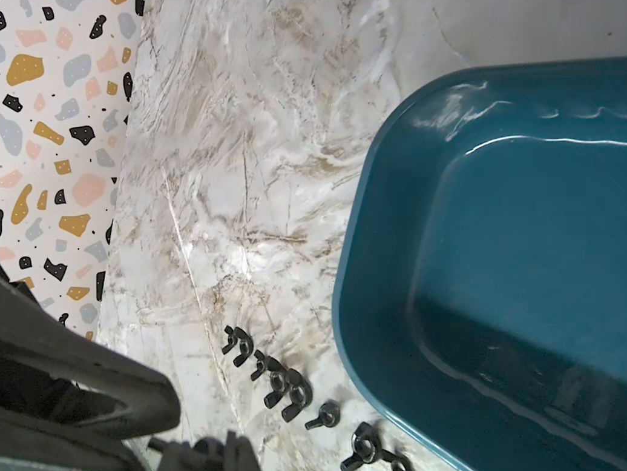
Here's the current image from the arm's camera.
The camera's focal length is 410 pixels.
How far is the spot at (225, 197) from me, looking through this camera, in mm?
437mm
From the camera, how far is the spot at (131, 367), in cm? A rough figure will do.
10cm
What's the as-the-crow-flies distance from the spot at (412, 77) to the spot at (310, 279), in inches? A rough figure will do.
6in
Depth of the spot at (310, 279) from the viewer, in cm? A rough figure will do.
35cm
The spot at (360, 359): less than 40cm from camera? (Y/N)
Y
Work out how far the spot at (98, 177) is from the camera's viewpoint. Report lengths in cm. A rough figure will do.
67cm
